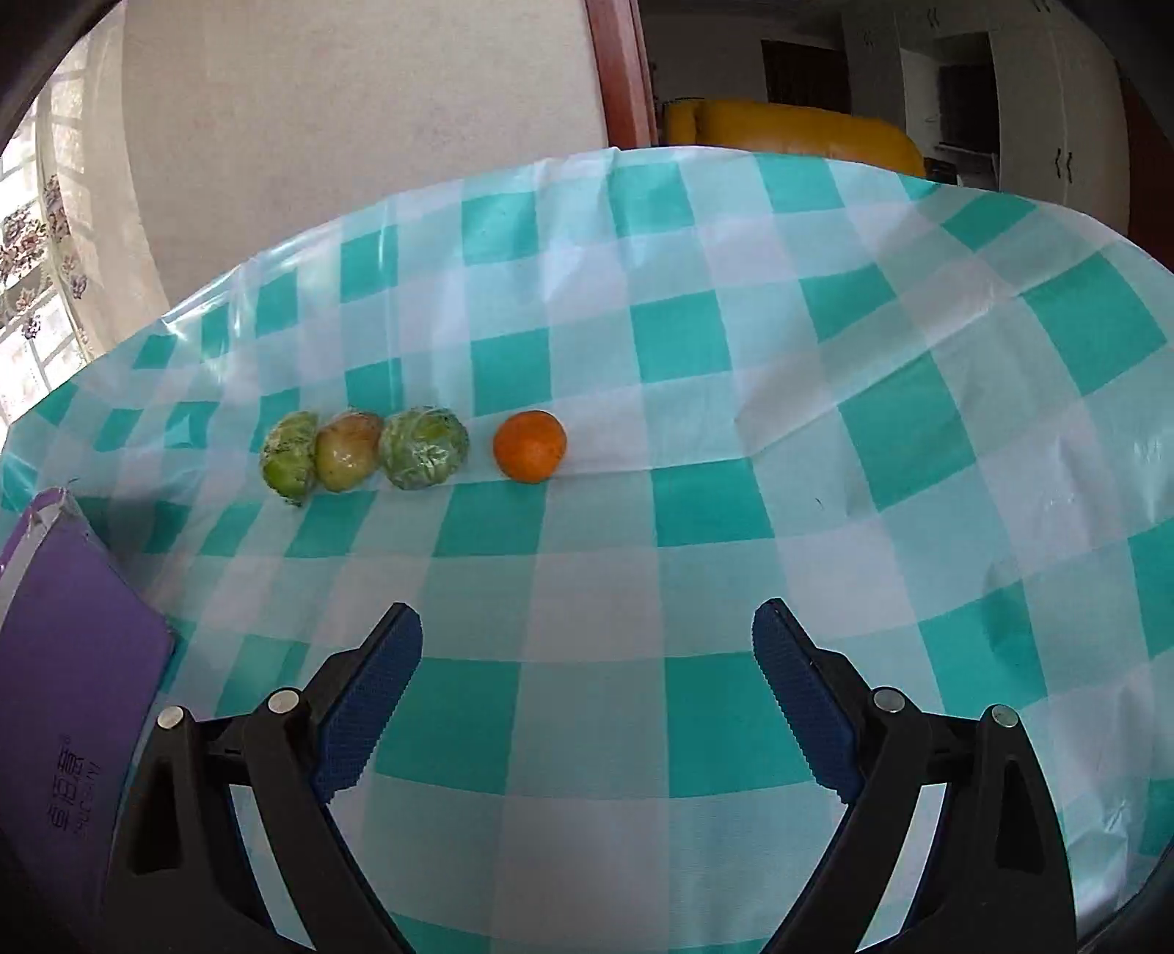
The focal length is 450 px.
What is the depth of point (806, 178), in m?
0.243
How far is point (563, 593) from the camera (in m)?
0.198
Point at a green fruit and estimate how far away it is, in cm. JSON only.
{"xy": [422, 442], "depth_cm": 25.6}
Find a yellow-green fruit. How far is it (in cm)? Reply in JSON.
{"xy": [348, 442], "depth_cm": 27.3}
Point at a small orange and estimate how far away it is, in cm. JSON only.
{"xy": [532, 442], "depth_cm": 23.9}
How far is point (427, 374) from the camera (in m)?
0.306
